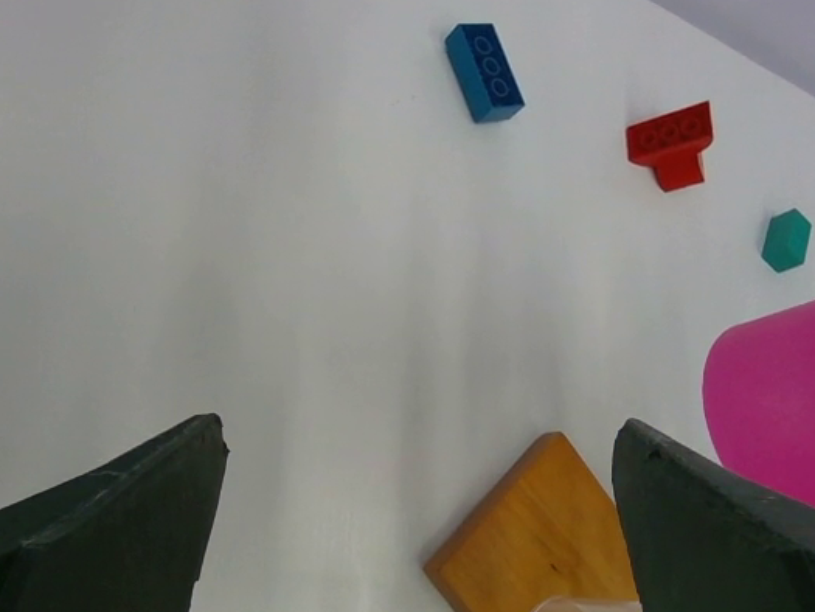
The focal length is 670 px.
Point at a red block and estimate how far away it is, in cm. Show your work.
Pixel: (668, 139)
Edges: (664, 114), (686, 186)
Apparent size = sqrt((686 - 664)^2 + (186 - 114)^2) = 75 px
Actual size ≈ 5.9 cm
Distance = focal length * actual size / apparent size = 670 * 5.9 / 75 = 52.7 cm
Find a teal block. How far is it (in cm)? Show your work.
Pixel: (790, 229)
Edges: (779, 270), (793, 209)
Apparent size = sqrt((793 - 779)^2 + (270 - 209)^2) = 63 px
Actual size ≈ 5.7 cm
Distance = focal length * actual size / apparent size = 670 * 5.7 / 63 = 60.6 cm
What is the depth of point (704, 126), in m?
0.514
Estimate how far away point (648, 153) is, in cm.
53.1
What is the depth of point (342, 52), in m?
0.426
